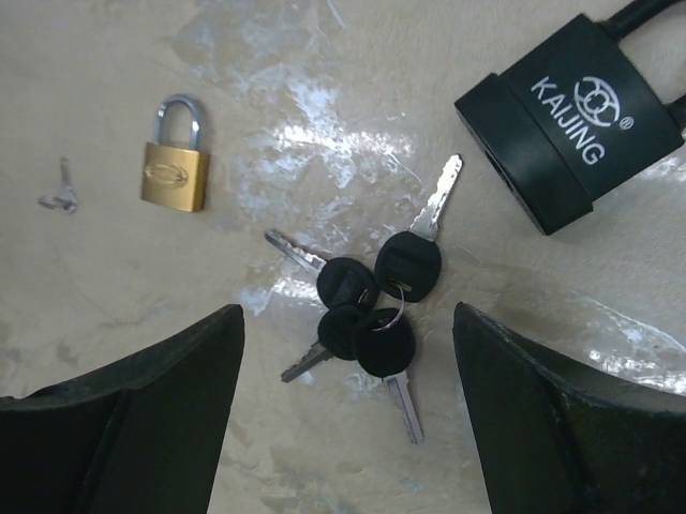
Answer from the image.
If the wrist camera were rolled a full turn about its viewing axis before the shot, which side of the brass padlock seen at [175, 171] would the black KAIJING padlock seen at [570, 122] appear on, left or right?
Answer:
right
Cropping in from just one edge, from which edge, top or bottom, would the small silver key seen at [397, 382] survive longer than the brass padlock seen at [175, 171]?
Answer:
top
Suppose one were moved onto the camera's line of sight to the other, both keeping their distances. Which of the brass padlock seen at [175, 171] or the black KAIJING padlock seen at [570, 122] would do the blocking?
Answer:
the black KAIJING padlock
If you trim the photo inward from its right edge, which gets cut off first, the black KAIJING padlock seen at [570, 122] or the small silver key seen at [397, 382]?
Answer:
the black KAIJING padlock
If the black KAIJING padlock seen at [570, 122] is ranked as more distant from the camera than the brass padlock seen at [175, 171], is that ranking wrong or correct?
Answer:
wrong
If the brass padlock seen at [175, 171] were spun around to face directly away from the black-headed key seen at [384, 345], which side of the picture would it be facing, right or left?
Answer:
left
